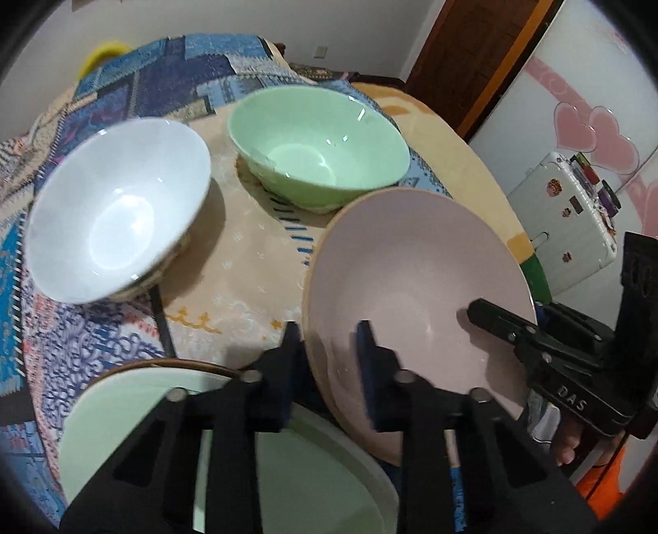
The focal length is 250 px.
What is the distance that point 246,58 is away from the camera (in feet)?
1.175

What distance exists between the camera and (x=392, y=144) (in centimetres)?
19.6

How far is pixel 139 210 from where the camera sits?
14.6 centimetres

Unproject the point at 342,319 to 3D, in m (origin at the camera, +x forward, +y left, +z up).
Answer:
(0.129, -0.006, -0.028)

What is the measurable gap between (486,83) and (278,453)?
1.958m

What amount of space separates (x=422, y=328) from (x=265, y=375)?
0.382ft

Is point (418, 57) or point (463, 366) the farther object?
point (418, 57)

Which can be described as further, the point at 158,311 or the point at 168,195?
the point at 168,195

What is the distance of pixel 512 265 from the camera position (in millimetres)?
146

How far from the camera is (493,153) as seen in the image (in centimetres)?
89.4

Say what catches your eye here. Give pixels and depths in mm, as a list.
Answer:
- pink plate (415,284): 166 mm

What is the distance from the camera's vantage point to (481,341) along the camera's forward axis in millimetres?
150

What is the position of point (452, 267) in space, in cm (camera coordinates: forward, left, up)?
(16.2, -8.6, -0.1)

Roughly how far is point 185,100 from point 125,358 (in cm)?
36.5

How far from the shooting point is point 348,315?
5.33 inches

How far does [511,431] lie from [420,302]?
12.1 centimetres

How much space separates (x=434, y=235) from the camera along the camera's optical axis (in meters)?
0.157

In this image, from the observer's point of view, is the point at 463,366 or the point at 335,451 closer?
the point at 335,451
